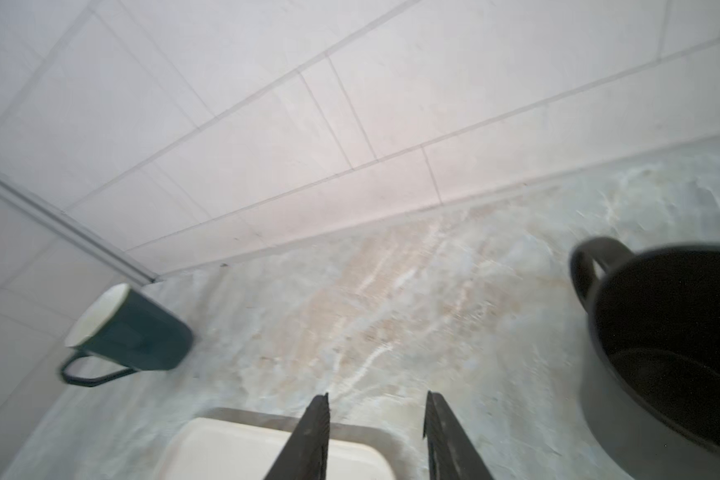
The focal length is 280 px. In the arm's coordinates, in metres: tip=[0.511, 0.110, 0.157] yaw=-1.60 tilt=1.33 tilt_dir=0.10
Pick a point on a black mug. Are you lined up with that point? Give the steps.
Black mug: at (689, 358)
Spot straight below the gripper: below the image
Gap right in the image: about 0.147 m
Gap up in the image: about 0.046 m
Image right, in the arm's axes = (cos(yaw), sin(yaw)) = (cos(-1.60), sin(-1.60)) = (-0.029, -1.000)
Image up, in the arm's axes = (-sin(yaw), cos(yaw)) = (1.000, -0.029)
Move = gap right * image right + gap up * image up = 0.147 * (-0.029, -1.000) + 0.046 * (1.000, -0.029) = (0.042, -0.148) m
New position = tip + move = (0.511, 0.110) + (0.042, -0.148) = (0.553, -0.038) m
Distance to move = sqrt(0.042^2 + (-0.148)^2) = 0.154 m
Lined up (within 0.02 m)? 0.154 >= 0.02, so no
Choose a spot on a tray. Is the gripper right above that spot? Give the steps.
Tray: at (234, 448)
Spot straight below the gripper: below the image
Gap right in the image: about -0.218 m
Gap up in the image: about 0.046 m
Image right, in the arm's axes = (cos(yaw), sin(yaw)) = (cos(-1.60), sin(-1.60)) = (-0.029, -1.000)
Image up, in the arm's axes = (-sin(yaw), cos(yaw)) = (1.000, -0.029)
Move = gap right * image right + gap up * image up = -0.218 * (-0.029, -1.000) + 0.046 * (1.000, -0.029) = (0.052, 0.217) m
New position = tip + move = (0.511, 0.110) + (0.052, 0.217) = (0.563, 0.327) m
Distance to move = sqrt(0.052^2 + 0.217^2) = 0.223 m
Lined up (within 0.02 m)? 0.223 >= 0.02, so no
